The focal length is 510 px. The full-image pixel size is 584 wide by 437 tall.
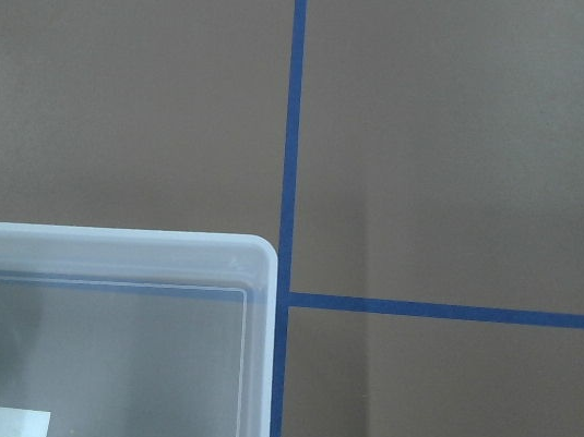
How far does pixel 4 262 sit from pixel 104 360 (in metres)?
0.095

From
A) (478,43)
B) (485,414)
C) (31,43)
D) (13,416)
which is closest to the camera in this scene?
(13,416)

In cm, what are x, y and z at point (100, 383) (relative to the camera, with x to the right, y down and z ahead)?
(-12.7, 11.0, 33.6)

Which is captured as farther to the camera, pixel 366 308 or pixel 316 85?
pixel 316 85

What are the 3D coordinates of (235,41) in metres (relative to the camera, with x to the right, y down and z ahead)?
(-0.047, -0.145, 0.414)

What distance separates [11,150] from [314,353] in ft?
0.883

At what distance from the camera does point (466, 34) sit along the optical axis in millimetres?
433

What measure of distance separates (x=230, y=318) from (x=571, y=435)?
24.6 centimetres

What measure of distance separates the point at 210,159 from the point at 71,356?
0.556 feet

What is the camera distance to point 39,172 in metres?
0.371

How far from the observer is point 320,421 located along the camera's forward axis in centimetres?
34.1

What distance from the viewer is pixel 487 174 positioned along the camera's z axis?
39.9 centimetres

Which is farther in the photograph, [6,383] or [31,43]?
[31,43]

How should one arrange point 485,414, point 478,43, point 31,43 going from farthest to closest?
1. point 478,43
2. point 31,43
3. point 485,414

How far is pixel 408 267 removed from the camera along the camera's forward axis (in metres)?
0.374

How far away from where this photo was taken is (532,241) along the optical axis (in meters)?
0.387

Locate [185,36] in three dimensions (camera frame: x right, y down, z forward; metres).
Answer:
(-0.088, -0.149, 0.411)

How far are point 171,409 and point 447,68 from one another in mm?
337

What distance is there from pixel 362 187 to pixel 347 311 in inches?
3.70

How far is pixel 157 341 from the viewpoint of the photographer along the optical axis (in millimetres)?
346

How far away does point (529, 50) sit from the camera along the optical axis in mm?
433

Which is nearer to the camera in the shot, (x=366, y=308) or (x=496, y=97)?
(x=366, y=308)

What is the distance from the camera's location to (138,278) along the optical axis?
356mm
